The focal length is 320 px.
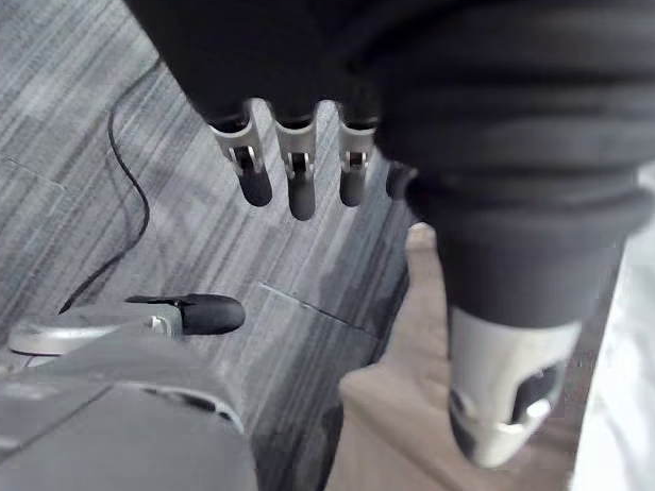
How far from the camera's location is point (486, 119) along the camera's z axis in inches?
1.86

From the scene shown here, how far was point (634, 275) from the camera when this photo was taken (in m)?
0.28

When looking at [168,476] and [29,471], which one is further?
[168,476]

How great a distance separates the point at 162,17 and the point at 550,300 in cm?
8.9

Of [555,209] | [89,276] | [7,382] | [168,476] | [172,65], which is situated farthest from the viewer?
[89,276]

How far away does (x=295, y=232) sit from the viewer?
648 mm

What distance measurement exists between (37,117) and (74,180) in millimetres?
112

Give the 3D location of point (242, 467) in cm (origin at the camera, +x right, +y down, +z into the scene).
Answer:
(-4.4, 11.6, 16.5)

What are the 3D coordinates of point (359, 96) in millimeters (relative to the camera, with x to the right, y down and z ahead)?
(8, -35, 77)

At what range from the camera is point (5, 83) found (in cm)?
51.6

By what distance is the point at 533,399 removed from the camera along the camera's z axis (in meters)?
0.07

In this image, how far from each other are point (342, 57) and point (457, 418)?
83mm

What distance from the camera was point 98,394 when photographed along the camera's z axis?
0.486 feet

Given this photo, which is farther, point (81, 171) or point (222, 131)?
point (81, 171)

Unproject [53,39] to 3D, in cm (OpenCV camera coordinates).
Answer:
(-45.1, -33.9, 54.7)

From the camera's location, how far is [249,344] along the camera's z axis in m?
0.59

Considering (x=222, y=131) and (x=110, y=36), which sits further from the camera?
(x=110, y=36)

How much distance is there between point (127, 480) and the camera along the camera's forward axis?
0.362 feet

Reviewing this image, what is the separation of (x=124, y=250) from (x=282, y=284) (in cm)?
26.9

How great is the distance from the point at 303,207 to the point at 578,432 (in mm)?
286

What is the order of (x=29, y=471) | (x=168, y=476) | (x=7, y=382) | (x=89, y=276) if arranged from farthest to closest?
1. (x=89, y=276)
2. (x=7, y=382)
3. (x=168, y=476)
4. (x=29, y=471)

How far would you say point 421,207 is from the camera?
6.3cm

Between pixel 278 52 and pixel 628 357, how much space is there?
1.160 feet
